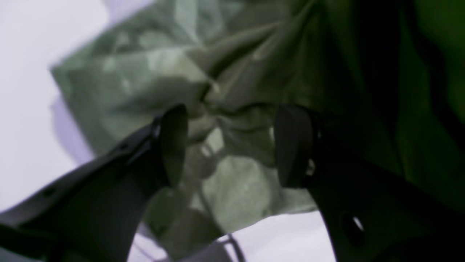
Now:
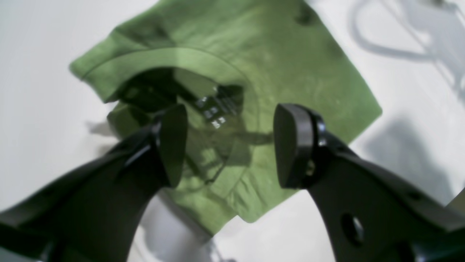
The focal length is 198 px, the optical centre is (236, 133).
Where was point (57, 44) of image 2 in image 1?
out of view
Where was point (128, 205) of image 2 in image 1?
on the gripper
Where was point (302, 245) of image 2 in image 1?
out of view
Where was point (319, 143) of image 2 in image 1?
on the gripper
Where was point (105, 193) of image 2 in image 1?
on the gripper
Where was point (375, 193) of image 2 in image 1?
on the gripper
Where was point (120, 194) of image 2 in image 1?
on the gripper
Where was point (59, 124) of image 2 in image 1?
out of view
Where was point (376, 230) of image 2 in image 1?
on the gripper
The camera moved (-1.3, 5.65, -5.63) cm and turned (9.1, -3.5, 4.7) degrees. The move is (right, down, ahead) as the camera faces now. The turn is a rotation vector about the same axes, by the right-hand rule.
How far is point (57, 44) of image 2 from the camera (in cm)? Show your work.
Same point in image 1: out of view, so can't triangulate
Estimated depth ≈ 19.7 cm
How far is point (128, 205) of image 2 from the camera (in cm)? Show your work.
Same point in image 1: it moves with the camera, so can't triangulate
Estimated depth ≈ 7.2 cm
